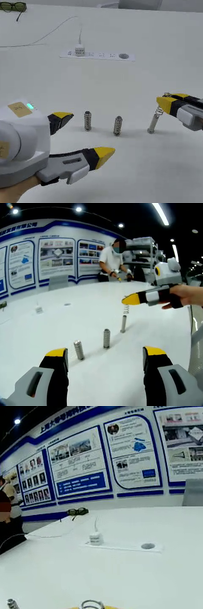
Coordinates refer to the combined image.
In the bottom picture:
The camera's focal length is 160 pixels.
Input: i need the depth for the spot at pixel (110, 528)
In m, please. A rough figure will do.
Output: ~0.67 metres
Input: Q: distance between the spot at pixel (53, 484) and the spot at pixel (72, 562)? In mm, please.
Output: ~2805 millimetres
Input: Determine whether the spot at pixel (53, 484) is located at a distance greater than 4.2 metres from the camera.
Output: No
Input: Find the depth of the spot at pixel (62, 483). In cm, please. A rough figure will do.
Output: ~288 centimetres
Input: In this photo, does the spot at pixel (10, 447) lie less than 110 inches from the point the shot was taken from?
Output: No
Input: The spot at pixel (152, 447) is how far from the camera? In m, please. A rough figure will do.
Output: ~1.95 metres
